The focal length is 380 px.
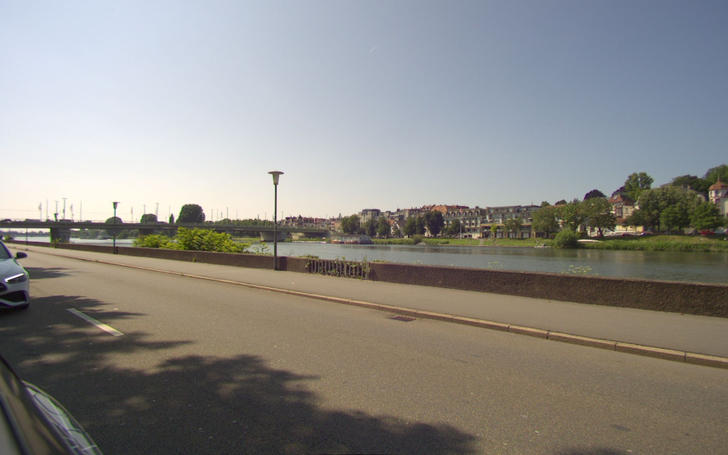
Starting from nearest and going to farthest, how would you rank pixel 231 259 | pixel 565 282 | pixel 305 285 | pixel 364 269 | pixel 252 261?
pixel 565 282, pixel 305 285, pixel 364 269, pixel 252 261, pixel 231 259

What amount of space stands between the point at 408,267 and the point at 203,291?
229 inches

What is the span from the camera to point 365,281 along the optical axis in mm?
11868

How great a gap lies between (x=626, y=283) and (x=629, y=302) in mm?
373

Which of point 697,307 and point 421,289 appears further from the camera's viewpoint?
point 421,289

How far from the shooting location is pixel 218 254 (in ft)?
60.9

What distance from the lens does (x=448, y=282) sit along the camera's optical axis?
1020cm

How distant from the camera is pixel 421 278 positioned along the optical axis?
1076 cm

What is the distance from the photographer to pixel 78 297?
29.4 ft

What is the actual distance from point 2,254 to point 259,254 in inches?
446

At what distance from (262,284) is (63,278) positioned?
7.73 metres

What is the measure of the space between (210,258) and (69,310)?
39.0 feet

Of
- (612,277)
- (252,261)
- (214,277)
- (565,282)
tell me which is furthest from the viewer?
(252,261)

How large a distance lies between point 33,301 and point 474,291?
1017cm

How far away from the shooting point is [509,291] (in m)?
9.13

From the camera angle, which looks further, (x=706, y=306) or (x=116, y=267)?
(x=116, y=267)

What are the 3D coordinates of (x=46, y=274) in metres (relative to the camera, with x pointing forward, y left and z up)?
(14.45, 11.91, -1.79)

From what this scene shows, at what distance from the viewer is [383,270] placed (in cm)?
1169

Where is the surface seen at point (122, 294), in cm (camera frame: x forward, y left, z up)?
(951, 593, -168)

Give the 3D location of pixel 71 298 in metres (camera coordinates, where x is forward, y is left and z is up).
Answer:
(8.70, 6.60, -1.63)

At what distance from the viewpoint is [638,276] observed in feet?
24.8

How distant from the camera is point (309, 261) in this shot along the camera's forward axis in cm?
1402
